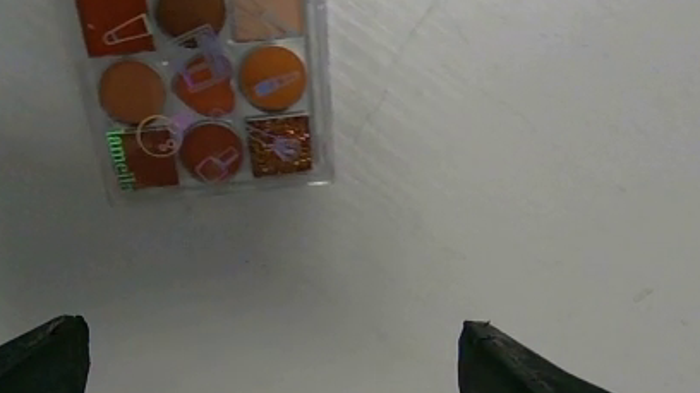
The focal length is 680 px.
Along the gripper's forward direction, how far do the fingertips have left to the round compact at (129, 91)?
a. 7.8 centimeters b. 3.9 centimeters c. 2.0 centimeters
a.
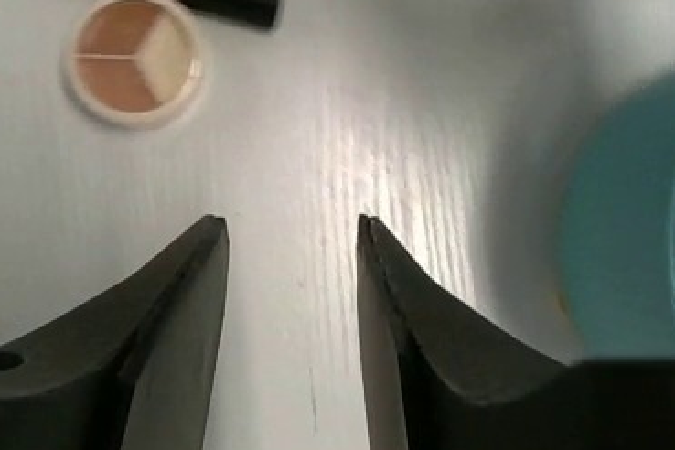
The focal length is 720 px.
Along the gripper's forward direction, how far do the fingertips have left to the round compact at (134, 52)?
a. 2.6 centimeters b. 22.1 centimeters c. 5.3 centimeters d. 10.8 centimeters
d.
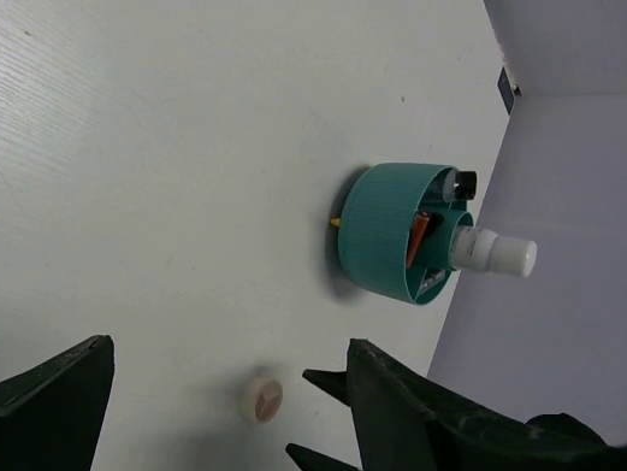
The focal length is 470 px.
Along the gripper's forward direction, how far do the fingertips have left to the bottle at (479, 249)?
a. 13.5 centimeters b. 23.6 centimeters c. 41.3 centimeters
b.
